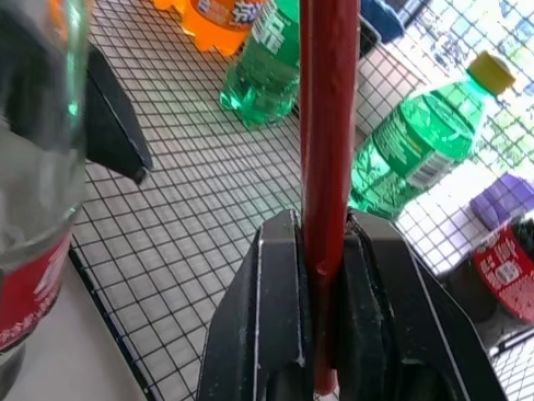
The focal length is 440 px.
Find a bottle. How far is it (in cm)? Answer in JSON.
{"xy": [427, 135], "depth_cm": 28.1}
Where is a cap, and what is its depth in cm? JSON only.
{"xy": [488, 69], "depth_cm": 27.7}
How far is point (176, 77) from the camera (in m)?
0.337
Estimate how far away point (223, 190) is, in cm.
28.1
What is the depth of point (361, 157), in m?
0.315
